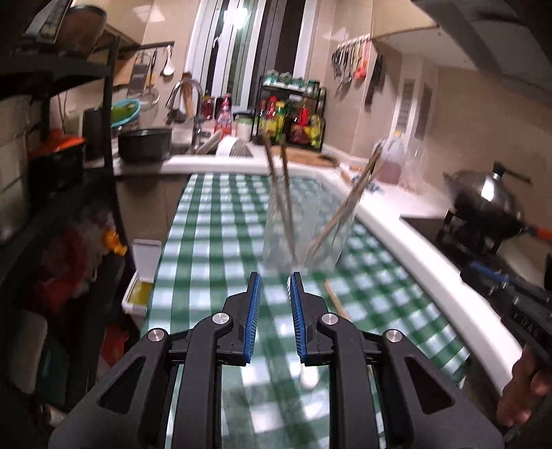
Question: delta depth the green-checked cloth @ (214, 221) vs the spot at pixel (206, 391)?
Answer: The additional distance from the camera to the green-checked cloth @ (214, 221), beyond the spot at pixel (206, 391), is 434 millimetres.

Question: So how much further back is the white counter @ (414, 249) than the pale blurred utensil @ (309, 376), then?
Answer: Subtracting the depth of the pale blurred utensil @ (309, 376) from that of the white counter @ (414, 249) gives 190 millimetres.

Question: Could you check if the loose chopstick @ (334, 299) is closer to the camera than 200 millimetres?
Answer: no

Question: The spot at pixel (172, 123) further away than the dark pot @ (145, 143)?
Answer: yes

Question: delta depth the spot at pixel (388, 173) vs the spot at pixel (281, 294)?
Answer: The depth gap between the spot at pixel (281, 294) and the farther spot at pixel (388, 173) is 519 millimetres.

